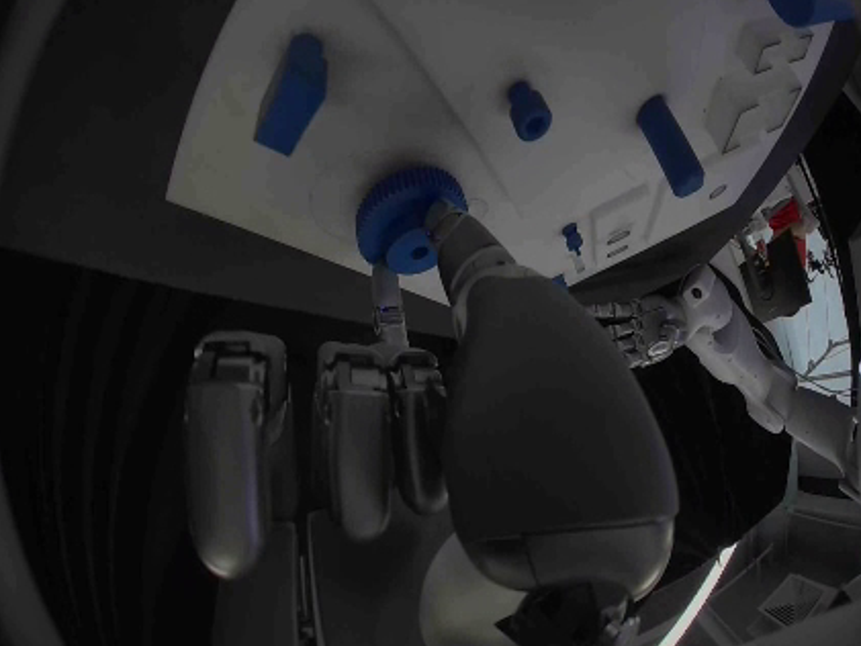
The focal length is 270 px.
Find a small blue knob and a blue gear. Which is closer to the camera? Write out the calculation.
Small blue knob: at (530, 113), depth ≈ 7.9 cm
Blue gear: at (391, 219), depth ≈ 13.3 cm
Depths: 7.9 < 13.3
Answer: small blue knob
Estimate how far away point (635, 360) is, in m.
0.353
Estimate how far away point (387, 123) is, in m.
0.101
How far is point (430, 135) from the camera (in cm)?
11.1
